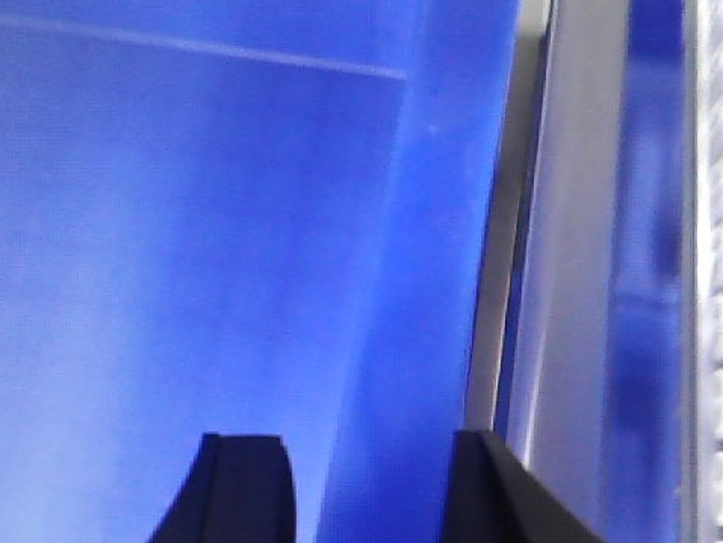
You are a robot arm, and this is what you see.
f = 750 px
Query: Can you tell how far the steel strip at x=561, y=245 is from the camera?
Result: 29.9 centimetres.
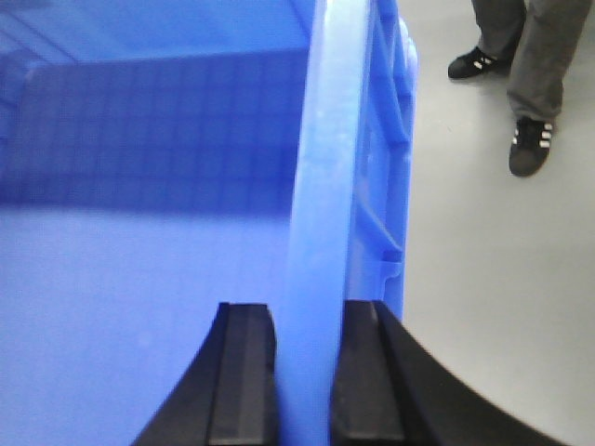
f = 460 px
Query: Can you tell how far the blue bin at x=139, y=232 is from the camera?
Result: 31.1 centimetres.
